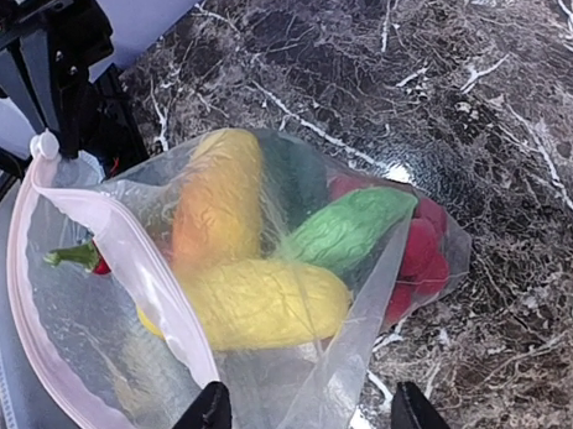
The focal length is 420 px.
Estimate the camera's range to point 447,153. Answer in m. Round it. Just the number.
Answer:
0.39
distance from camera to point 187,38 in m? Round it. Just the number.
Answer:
0.64
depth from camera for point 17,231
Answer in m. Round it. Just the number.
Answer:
0.18
